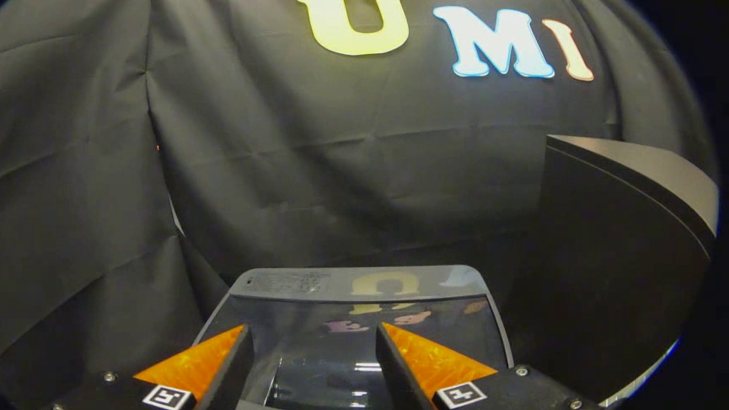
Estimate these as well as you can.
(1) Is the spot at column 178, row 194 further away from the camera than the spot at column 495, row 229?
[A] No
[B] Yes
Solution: A
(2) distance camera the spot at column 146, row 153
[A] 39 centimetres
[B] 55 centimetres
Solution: B
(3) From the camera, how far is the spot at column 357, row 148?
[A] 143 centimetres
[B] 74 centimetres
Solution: B
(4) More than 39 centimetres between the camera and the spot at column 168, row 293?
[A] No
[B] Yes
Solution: B
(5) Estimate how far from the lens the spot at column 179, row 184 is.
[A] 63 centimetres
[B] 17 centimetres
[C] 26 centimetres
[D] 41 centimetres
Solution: A
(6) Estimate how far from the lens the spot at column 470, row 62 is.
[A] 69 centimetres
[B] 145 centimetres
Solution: A
